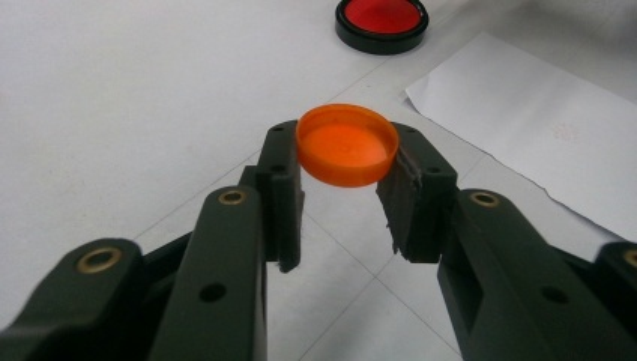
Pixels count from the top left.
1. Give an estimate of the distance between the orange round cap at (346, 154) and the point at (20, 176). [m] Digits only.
0.181
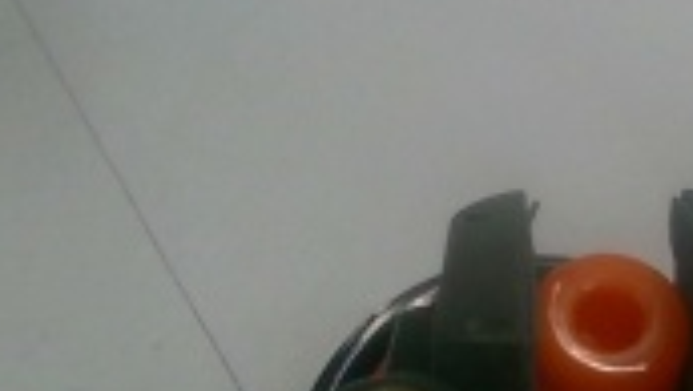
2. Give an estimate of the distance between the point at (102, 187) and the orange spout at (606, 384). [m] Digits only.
0.120
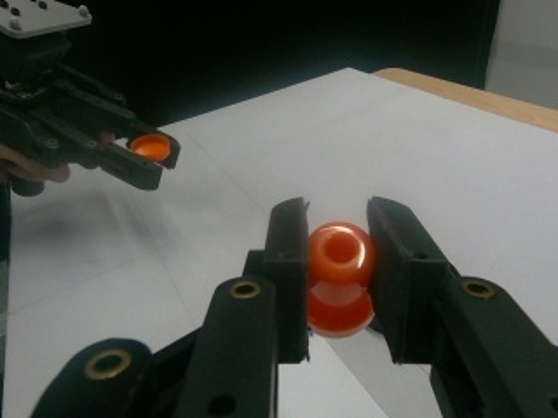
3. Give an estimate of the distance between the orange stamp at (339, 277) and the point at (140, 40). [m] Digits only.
0.596
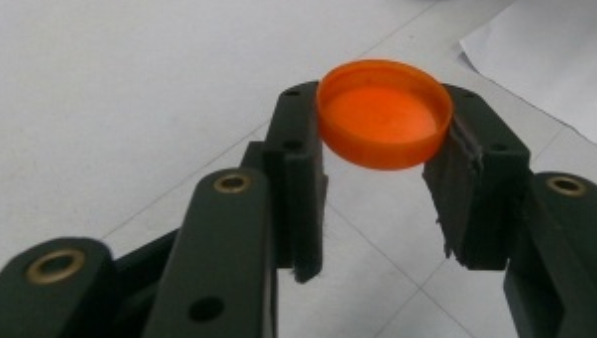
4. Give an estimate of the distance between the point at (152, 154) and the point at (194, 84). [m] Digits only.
0.040
